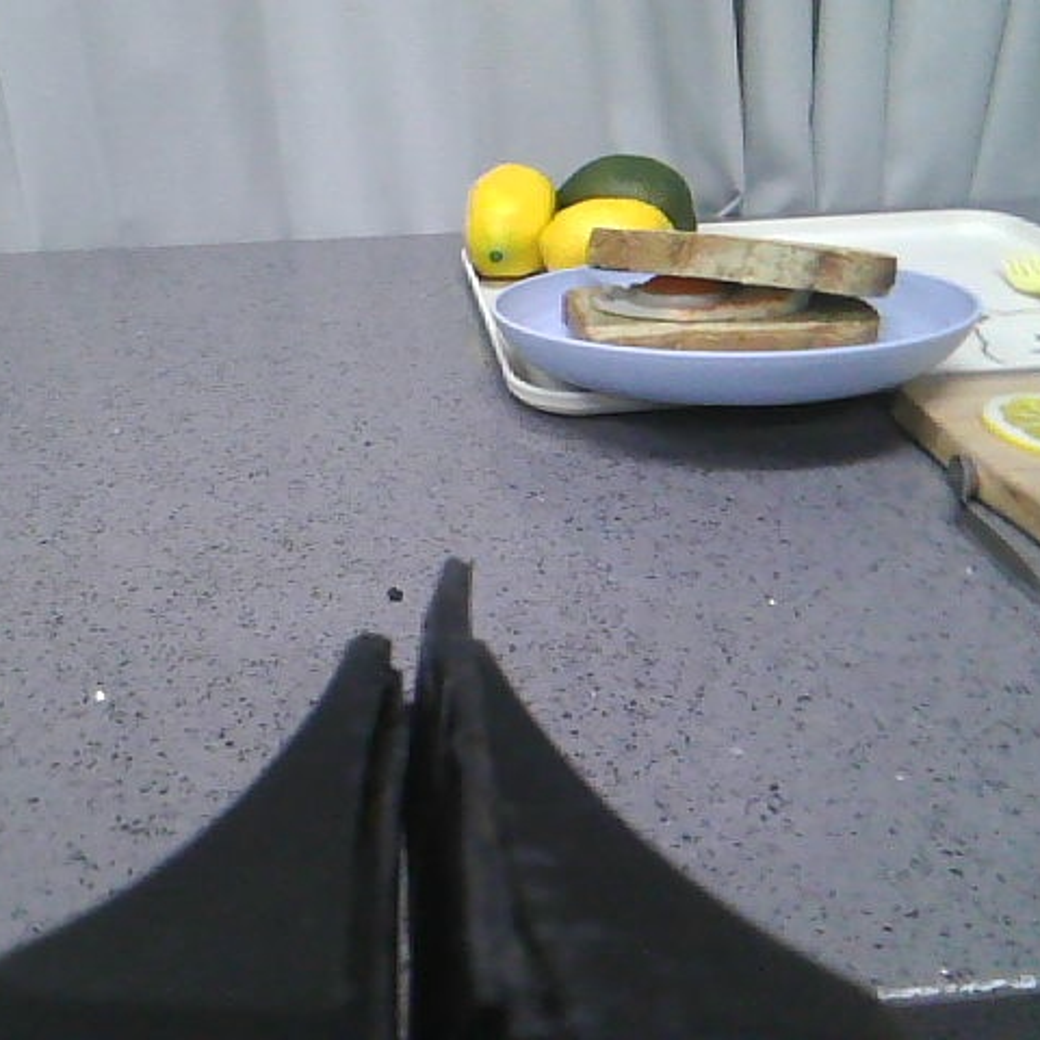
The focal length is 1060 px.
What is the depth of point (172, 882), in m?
0.070
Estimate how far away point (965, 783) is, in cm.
29.4
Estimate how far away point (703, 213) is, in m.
0.813
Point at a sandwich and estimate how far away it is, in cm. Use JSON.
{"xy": [713, 291], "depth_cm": 49.9}
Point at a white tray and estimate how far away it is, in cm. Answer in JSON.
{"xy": [963, 248], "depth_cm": 71.1}
